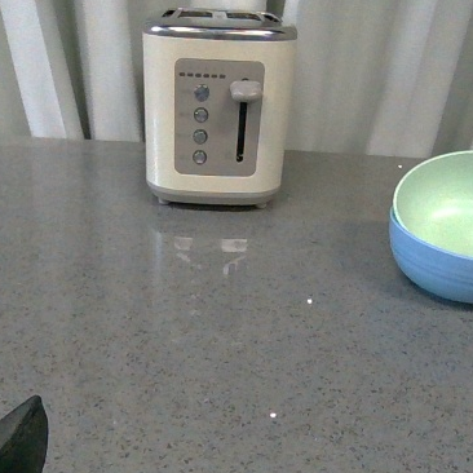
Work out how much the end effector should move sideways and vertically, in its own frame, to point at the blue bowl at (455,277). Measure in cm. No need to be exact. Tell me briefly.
The gripper should go 18 centimeters right and 10 centimeters down.
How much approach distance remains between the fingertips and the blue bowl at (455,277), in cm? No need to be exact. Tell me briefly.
About 27 centimeters along the axis.
